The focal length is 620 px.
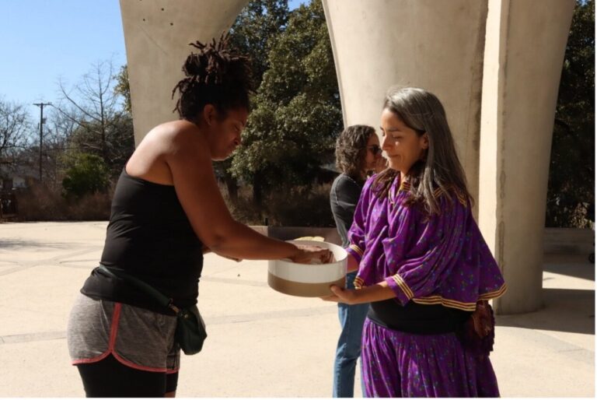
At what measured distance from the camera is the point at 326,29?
14.7m

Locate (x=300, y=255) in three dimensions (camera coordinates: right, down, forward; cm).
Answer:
(1, 19, 218)

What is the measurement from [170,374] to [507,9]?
15.7ft

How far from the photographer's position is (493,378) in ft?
6.91

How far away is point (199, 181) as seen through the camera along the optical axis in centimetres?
189

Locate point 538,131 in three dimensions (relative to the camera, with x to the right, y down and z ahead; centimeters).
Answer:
(231, -65, 598)

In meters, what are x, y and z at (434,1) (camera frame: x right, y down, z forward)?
(1.25, -1.81, 5.70)

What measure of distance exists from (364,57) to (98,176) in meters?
19.0

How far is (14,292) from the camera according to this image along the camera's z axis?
7.53 m

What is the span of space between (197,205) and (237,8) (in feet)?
28.2

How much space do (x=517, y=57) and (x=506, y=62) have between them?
0.44 feet

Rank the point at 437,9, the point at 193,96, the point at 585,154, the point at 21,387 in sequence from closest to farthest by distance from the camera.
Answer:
the point at 193,96 → the point at 21,387 → the point at 437,9 → the point at 585,154

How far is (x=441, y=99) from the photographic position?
228 inches

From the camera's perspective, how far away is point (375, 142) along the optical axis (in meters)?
3.55

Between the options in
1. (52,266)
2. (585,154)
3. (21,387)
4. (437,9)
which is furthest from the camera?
(585,154)

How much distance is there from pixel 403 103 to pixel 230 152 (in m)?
0.62

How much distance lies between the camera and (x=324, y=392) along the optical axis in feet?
13.5

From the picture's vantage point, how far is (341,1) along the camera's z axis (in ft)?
20.1

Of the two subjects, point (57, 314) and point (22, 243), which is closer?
point (57, 314)

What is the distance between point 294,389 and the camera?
416cm

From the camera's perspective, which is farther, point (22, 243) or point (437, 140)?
point (22, 243)

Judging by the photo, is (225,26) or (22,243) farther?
(22,243)

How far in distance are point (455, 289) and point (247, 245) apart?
28.5 inches
